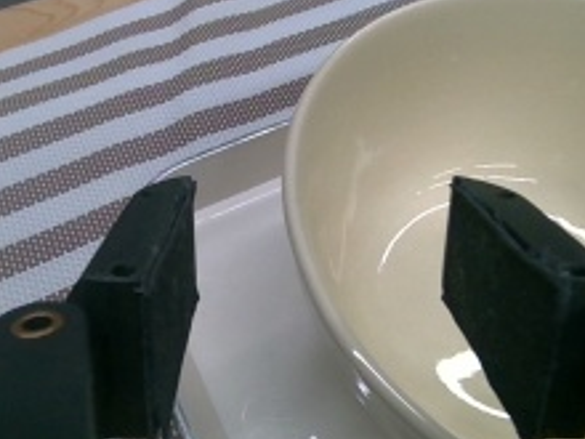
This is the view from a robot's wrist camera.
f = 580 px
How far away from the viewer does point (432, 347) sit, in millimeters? 165
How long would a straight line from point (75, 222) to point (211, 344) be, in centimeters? 6.2
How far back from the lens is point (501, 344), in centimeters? 8.6
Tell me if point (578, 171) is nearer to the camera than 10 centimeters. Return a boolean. false
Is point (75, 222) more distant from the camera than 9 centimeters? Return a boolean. true
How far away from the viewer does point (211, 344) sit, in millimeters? 163
